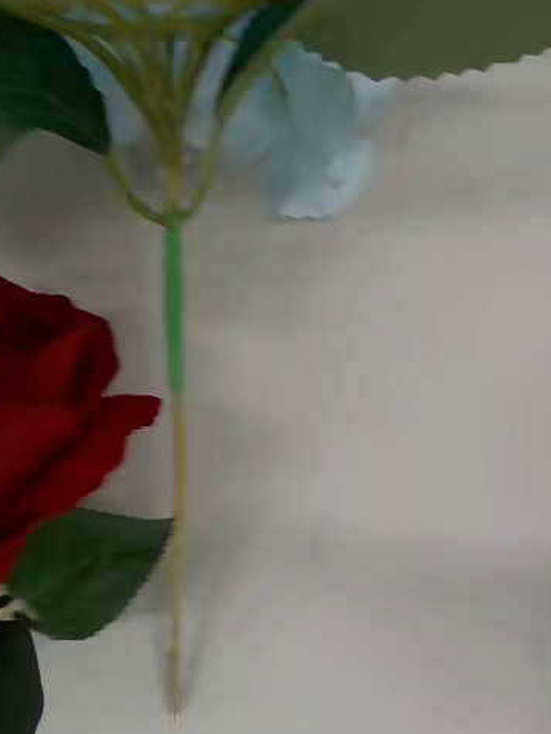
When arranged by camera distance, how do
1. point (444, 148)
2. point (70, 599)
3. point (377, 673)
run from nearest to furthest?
point (444, 148)
point (70, 599)
point (377, 673)

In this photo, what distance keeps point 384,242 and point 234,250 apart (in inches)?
1.75

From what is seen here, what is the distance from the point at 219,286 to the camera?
18.5 centimetres

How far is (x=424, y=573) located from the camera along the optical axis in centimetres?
21.3

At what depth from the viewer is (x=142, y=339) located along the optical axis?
0.192 m

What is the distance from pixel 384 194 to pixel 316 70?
0.128 ft

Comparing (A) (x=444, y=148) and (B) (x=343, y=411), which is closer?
(A) (x=444, y=148)

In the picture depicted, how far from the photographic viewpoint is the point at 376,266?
0.179 metres

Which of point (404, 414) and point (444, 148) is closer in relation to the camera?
point (444, 148)

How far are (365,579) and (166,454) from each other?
0.270 feet

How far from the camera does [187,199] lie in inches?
6.97

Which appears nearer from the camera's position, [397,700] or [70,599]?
[70,599]

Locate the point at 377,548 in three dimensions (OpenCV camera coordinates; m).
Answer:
(0.035, 0.062, 0.211)

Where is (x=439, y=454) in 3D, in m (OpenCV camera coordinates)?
(0.053, 0.028, 0.198)

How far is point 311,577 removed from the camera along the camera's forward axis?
217mm

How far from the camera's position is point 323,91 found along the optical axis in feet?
0.531

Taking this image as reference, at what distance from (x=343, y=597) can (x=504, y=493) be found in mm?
68

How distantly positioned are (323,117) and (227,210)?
3.8 cm

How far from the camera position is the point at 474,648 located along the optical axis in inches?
8.72

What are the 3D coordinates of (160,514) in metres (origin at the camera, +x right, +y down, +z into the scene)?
(-0.039, 0.051, 0.212)

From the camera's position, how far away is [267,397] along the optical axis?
0.195 m

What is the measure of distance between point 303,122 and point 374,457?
4.20 inches

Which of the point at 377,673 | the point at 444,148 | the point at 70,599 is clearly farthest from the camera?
the point at 377,673
